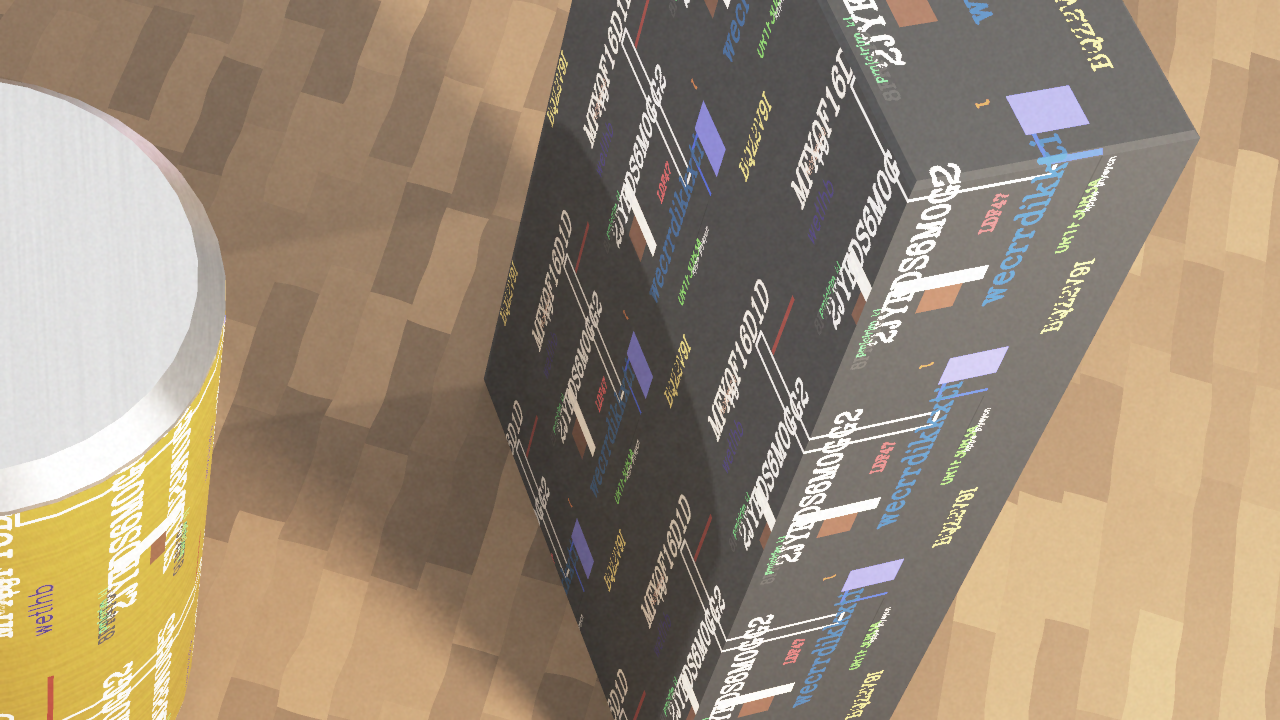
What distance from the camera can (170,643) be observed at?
432 mm

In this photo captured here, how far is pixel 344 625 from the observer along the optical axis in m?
0.48

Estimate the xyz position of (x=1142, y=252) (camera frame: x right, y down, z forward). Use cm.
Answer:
(10.0, -2.2, 56.3)

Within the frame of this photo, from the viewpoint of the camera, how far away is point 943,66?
34.5 cm

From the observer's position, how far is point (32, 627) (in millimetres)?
391

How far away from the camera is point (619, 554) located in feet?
1.52

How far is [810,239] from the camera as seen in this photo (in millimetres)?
364

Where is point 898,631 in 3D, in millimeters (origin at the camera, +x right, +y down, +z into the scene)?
(41, 43, 442)

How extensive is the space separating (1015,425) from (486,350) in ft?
0.49

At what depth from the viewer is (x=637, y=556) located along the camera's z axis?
1.488 feet

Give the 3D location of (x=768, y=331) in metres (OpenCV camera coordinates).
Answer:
(0.017, -0.004, 0.384)

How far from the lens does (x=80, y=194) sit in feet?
1.28

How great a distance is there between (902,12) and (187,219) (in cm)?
10.6

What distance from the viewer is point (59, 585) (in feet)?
1.26

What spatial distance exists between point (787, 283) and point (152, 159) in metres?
0.09

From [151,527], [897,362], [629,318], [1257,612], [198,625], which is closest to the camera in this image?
[897,362]

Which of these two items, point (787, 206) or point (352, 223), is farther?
point (352, 223)

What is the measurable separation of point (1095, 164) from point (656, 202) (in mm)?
89

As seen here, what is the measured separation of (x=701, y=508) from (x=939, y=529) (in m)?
0.04

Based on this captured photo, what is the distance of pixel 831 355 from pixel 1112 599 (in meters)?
0.17

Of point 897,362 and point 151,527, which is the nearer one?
point 897,362

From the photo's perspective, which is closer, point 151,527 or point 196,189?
point 151,527

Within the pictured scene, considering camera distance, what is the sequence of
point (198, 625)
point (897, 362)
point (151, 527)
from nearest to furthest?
point (897, 362)
point (151, 527)
point (198, 625)
